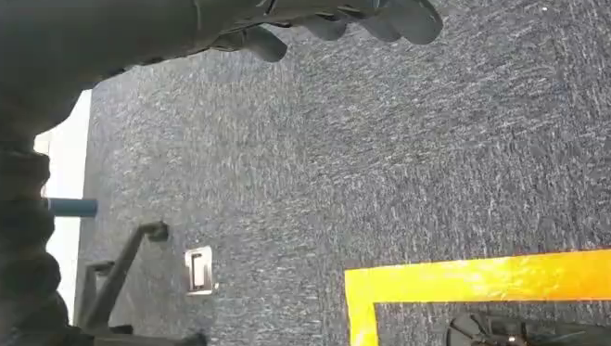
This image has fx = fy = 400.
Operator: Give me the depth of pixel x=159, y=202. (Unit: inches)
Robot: ~62.8 in
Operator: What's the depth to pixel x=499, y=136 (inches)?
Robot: ~24.7 in
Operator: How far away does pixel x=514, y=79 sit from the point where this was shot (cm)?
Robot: ~62.2 cm
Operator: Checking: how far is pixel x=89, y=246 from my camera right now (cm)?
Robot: ~219.2 cm
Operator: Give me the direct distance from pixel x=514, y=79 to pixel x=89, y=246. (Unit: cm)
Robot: ~221.1 cm
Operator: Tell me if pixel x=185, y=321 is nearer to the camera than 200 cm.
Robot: yes
